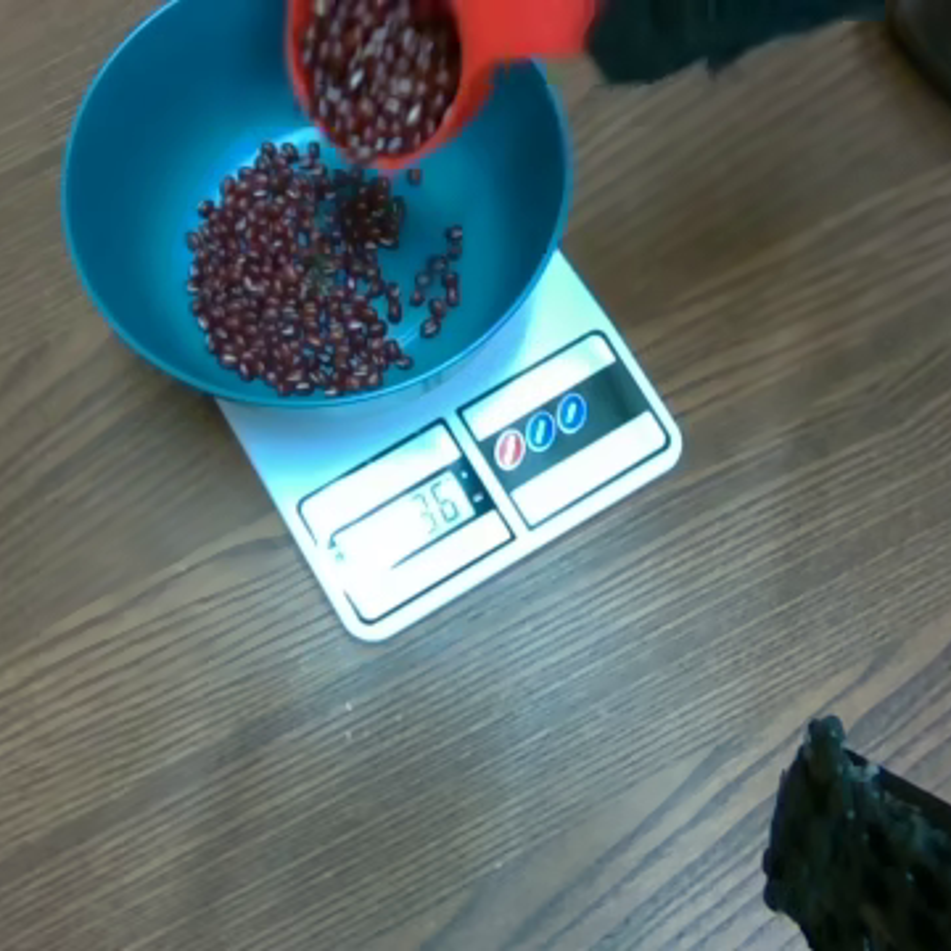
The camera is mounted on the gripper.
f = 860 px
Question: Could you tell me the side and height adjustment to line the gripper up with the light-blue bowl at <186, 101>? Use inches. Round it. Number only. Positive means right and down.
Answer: -3, -2

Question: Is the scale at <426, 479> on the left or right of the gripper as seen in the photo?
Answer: right

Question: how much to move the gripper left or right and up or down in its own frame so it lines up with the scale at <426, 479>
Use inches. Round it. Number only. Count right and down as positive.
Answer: 1, 3

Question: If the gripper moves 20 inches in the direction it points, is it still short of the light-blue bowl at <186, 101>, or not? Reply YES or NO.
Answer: NO

